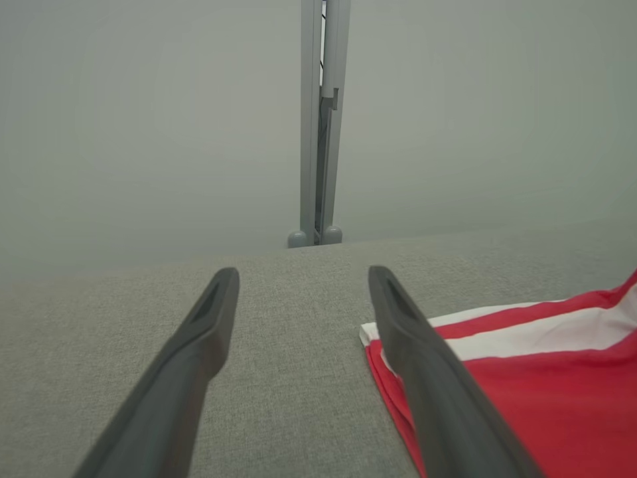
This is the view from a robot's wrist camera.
- Is it the point at (336, 260) or the point at (509, 88) that's closer to the camera?
- The point at (336, 260).
- Checking: how far is the point at (324, 289) from my camera right now?
- Roughly 29.7cm.
- Which one is less deep in the scene, the point at (70, 119) or the point at (589, 305)?
- The point at (589, 305).
- how far apart the point at (589, 305) and the point at (340, 95)
- Roughly 46.9cm.
- Tell me how far into the scene the point at (621, 52) sits, measured from the camera.
- Roughly 61.3cm.
